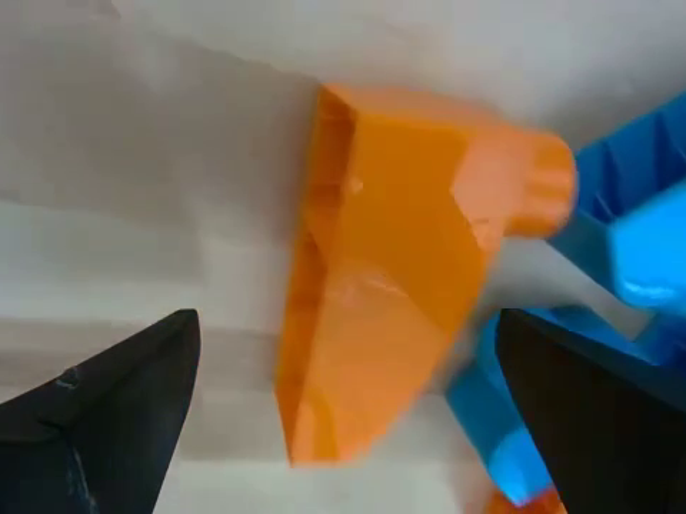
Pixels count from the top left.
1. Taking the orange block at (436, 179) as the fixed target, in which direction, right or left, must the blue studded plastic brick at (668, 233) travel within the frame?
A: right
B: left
B
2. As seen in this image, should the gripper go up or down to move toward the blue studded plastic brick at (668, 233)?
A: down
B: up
B
